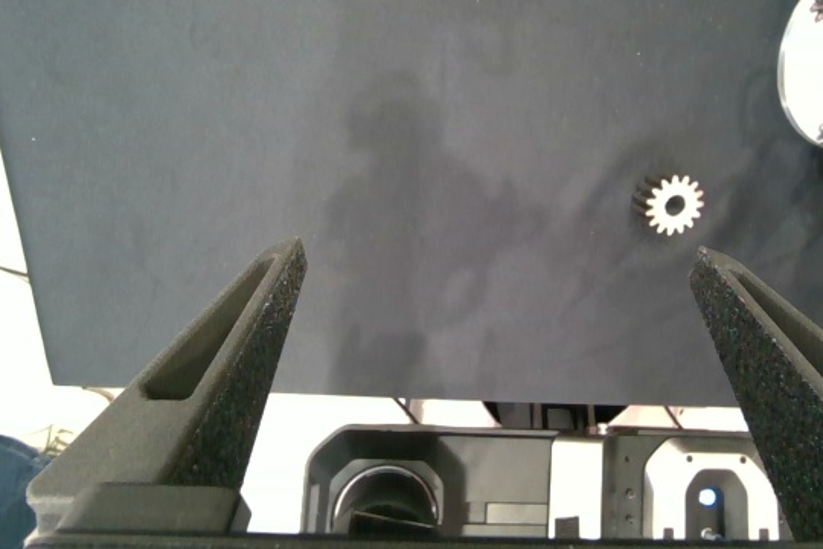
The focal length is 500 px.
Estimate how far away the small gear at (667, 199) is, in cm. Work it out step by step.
Actual span ≈ 4.0 cm
Endpoints: (665, 178), (671, 234)
Span in the image = sqrt((671 - 665)^2 + (234 - 178)^2) = 56 px
Distance = focal length * actual span / span in the image = 500 * 4.0 / 56 = 35.7 cm
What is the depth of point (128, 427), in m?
0.070
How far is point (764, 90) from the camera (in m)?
0.344
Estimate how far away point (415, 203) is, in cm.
35.2
